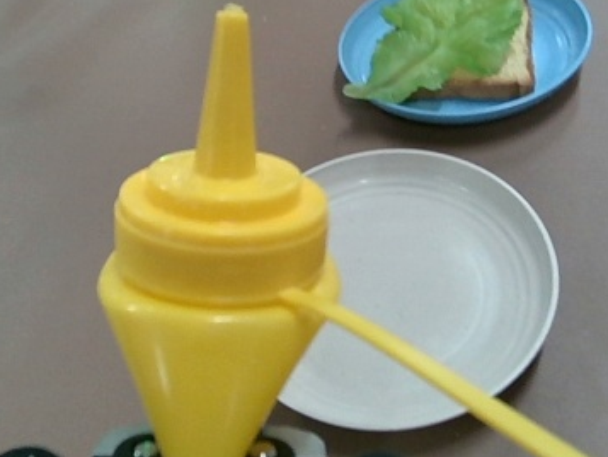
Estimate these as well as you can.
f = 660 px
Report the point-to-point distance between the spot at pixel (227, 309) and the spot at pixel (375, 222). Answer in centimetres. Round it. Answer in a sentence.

The distance separating the spot at pixel (227, 309) and the spot at pixel (375, 222) is roughly 35 centimeters.

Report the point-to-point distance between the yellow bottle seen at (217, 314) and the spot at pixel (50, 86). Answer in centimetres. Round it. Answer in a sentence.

The distance separating the yellow bottle seen at (217, 314) and the spot at pixel (50, 86) is roughly 62 centimeters.

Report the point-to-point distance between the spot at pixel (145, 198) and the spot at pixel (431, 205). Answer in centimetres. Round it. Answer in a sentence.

The distance separating the spot at pixel (145, 198) and the spot at pixel (431, 205) is roughly 35 centimeters.

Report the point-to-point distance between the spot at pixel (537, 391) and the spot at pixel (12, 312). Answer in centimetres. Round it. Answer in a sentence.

The distance separating the spot at pixel (537, 391) and the spot at pixel (12, 312) is roughly 35 centimeters.

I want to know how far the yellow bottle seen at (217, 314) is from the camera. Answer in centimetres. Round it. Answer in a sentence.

The distance between the camera and the yellow bottle seen at (217, 314) comes out to 11 centimeters.

